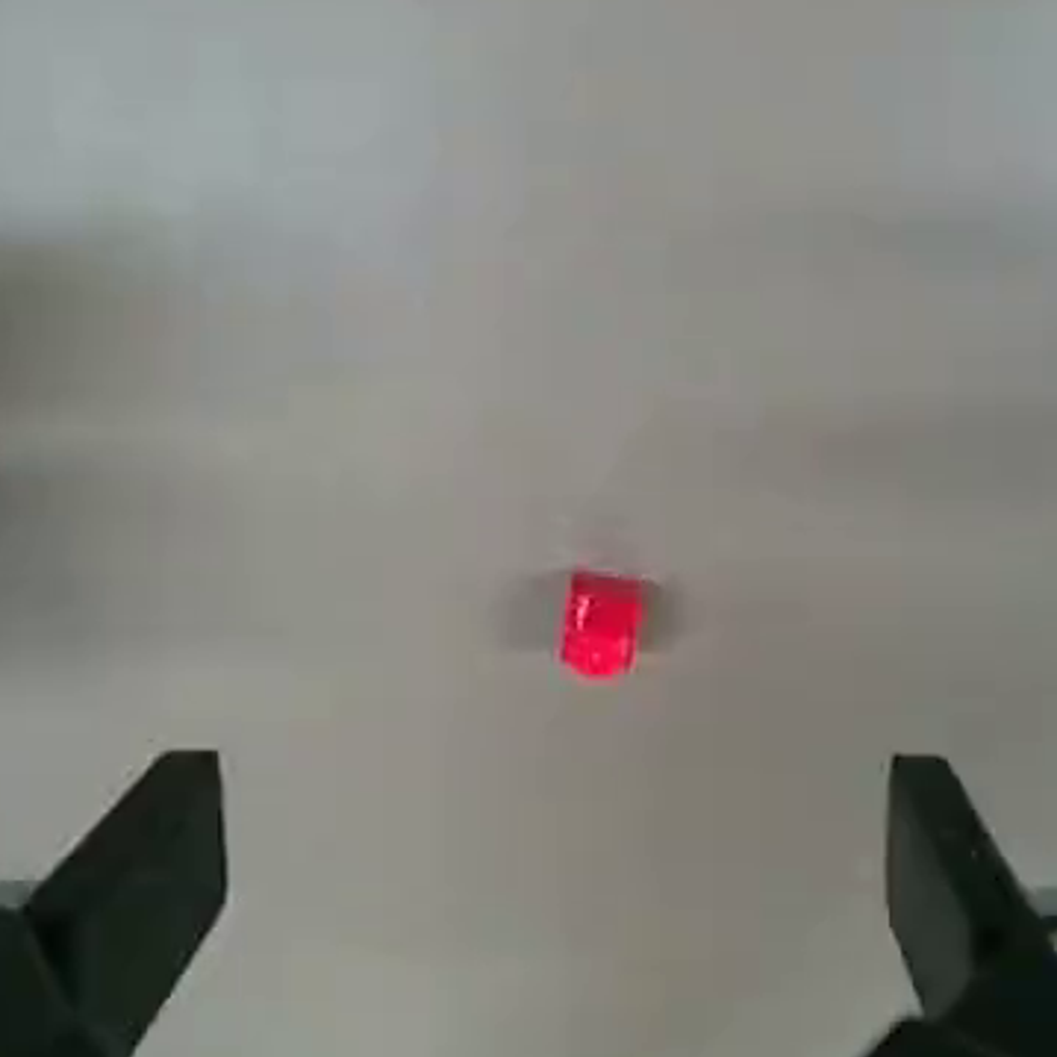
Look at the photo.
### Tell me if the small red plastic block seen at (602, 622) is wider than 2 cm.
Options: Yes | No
Yes

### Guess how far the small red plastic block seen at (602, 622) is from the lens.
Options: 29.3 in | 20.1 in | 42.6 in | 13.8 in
20.1 in

